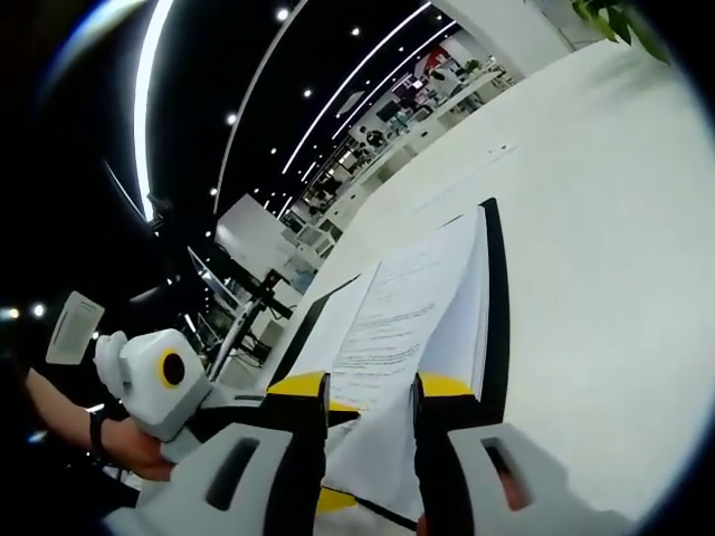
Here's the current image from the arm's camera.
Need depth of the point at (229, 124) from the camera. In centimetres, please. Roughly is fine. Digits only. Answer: 241
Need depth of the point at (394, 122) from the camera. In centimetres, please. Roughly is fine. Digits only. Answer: 480
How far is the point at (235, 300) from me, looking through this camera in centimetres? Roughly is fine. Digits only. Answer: 60
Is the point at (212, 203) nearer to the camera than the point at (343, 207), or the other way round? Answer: point at (343, 207)
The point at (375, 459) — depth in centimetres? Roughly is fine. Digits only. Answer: 13
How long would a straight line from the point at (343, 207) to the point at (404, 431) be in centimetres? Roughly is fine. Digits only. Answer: 286
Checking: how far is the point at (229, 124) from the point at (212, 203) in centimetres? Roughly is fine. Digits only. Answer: 192
